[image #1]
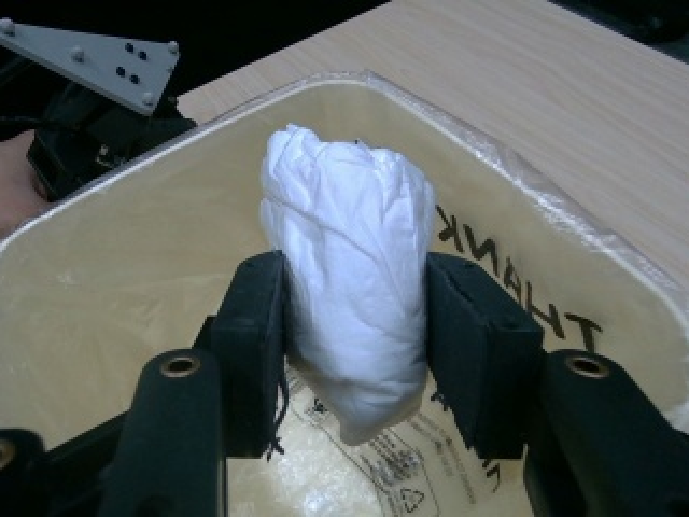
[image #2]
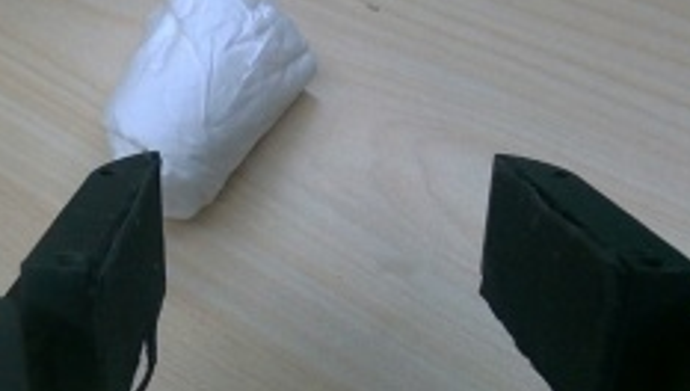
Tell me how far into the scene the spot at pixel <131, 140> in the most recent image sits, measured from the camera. 0.149 meters
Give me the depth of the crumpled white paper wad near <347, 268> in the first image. 0.094 meters
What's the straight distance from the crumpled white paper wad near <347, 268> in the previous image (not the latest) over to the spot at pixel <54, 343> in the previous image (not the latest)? 0.120 meters
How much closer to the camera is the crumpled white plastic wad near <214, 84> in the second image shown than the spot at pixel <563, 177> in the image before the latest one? 0.187 meters
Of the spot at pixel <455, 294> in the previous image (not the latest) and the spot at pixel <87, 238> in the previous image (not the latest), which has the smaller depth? the spot at pixel <455, 294> in the previous image (not the latest)
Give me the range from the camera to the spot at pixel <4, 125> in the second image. 0.185 meters
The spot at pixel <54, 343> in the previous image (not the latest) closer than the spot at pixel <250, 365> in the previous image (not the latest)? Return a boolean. false
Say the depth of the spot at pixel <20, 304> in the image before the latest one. 0.143 meters
